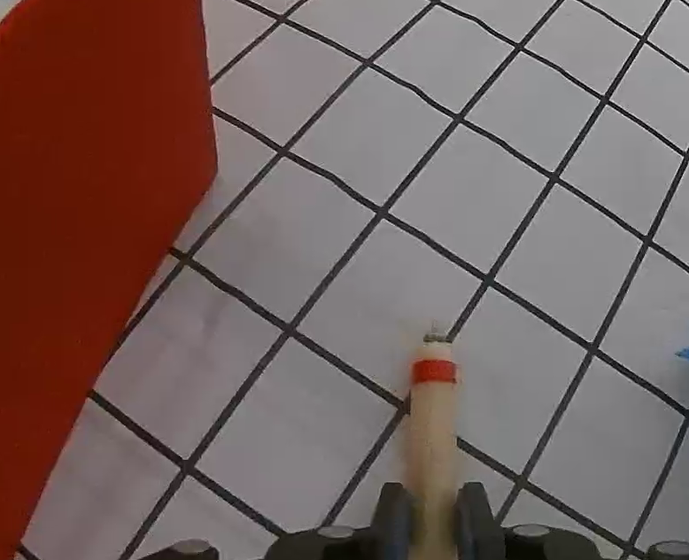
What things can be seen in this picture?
Checked cloth, red object, pale stick, dark gripper, bit of blue
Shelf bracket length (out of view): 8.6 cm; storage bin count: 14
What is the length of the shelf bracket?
8.6 cm
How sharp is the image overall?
Somewhat soft and grainy
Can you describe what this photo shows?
A dark gripper holds a pale stick with a red band above a white cloth with a black grid pattern, with a large red object on the left.
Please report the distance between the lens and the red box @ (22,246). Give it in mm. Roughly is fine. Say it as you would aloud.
one hundred sixteen millimetres
